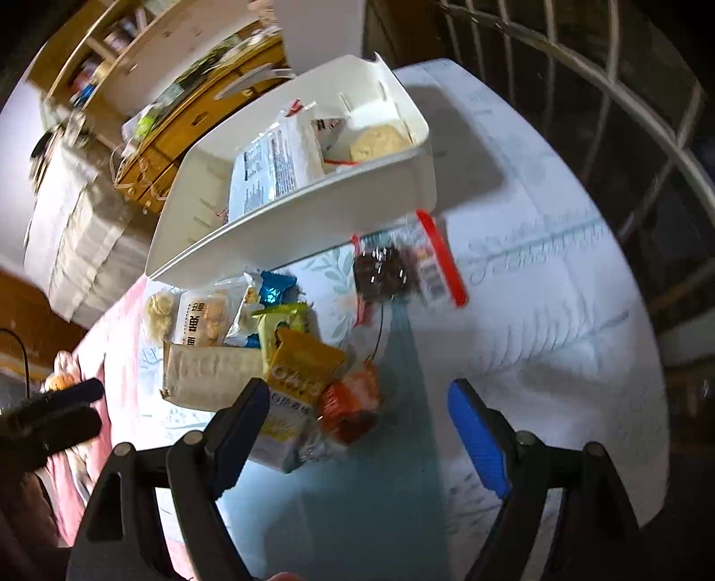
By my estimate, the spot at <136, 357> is 57.9 centimeters from the camera.
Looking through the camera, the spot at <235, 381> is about 21.0 centimeters away.
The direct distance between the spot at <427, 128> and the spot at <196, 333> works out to 26.1 centimeters.
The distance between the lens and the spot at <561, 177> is 18.7 centimeters.
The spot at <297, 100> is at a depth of 27.8 centimeters.
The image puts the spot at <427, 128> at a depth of 14.3 centimeters.
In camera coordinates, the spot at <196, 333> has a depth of 23.5 centimeters.
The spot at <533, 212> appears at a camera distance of 19.2 centimeters.
